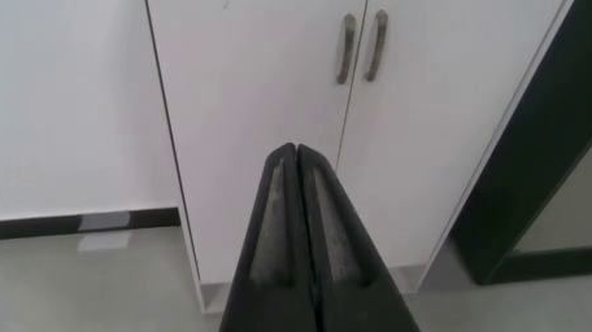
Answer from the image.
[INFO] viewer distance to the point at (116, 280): 38.8 in
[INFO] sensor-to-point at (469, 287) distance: 41.7 in
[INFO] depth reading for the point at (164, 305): 37.6 in
